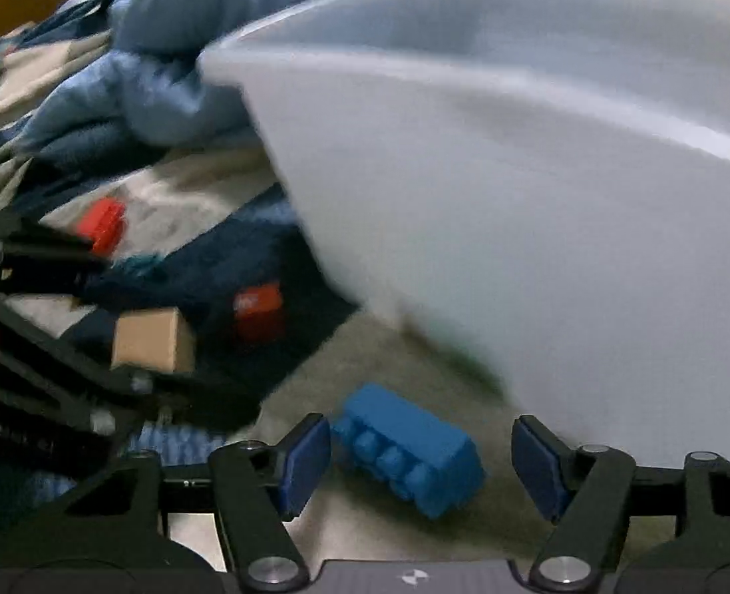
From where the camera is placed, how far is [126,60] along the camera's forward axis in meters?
0.388

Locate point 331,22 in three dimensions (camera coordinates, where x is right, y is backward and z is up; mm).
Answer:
(-20, -219, 135)

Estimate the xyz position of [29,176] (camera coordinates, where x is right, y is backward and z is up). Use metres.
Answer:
(-0.349, -0.417, 0.123)

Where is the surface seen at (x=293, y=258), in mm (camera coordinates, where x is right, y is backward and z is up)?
(-41, -282, 22)

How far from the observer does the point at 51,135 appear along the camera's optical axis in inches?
16.38

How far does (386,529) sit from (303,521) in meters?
0.028

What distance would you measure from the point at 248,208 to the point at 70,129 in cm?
25.7

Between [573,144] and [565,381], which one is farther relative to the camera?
[565,381]

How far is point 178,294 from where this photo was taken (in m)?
0.259

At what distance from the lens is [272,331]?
0.225 meters

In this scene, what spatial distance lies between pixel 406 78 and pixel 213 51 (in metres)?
0.125

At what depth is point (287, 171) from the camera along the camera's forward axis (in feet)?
0.693

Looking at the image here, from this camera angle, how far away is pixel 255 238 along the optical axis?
0.989 feet

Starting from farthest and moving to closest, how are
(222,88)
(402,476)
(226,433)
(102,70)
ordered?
(102,70), (222,88), (226,433), (402,476)

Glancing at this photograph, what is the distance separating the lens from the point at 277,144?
203 millimetres

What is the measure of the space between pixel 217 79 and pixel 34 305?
0.191m

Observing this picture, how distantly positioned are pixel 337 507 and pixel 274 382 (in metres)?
0.067

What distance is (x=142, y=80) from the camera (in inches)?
15.06

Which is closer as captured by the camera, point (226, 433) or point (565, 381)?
point (565, 381)

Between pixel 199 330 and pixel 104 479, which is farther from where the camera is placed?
pixel 199 330

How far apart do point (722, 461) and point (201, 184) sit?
38.0 centimetres

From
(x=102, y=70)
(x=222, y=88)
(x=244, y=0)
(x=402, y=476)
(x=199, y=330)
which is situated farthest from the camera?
(x=102, y=70)

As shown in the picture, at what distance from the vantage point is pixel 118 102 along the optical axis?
15.93 inches
